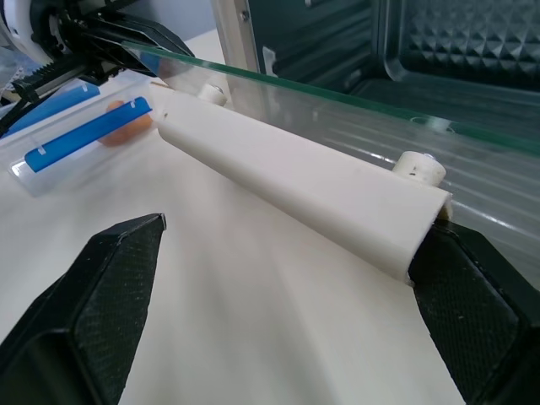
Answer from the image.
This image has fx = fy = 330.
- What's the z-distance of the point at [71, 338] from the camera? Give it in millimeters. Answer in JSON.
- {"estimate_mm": 55}
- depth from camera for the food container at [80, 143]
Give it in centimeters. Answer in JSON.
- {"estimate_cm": 34.8}
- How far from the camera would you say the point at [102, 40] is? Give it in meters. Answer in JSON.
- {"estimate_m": 0.188}
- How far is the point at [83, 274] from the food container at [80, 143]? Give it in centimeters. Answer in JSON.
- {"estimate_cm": 33.4}
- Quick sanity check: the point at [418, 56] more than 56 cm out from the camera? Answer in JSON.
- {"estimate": false}
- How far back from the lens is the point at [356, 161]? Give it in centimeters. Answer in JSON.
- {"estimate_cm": 8.8}
